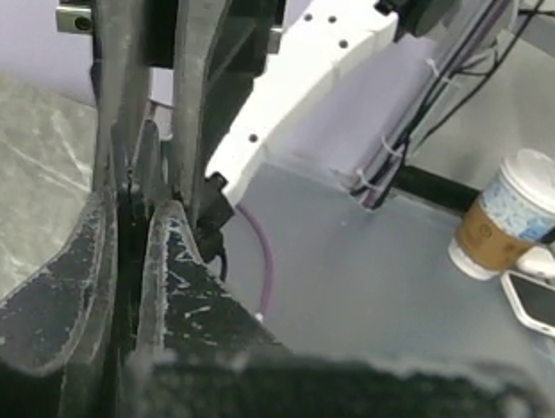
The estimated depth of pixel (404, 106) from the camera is 81.0 cm.
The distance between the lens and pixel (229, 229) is 73.1 cm.
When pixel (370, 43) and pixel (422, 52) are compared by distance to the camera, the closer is pixel (370, 43).
